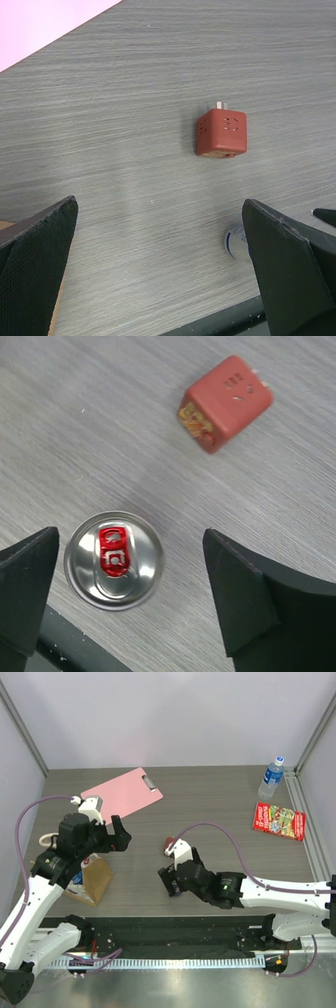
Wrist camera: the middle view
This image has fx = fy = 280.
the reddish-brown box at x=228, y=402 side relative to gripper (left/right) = right
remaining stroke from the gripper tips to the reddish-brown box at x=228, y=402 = 12.8 cm
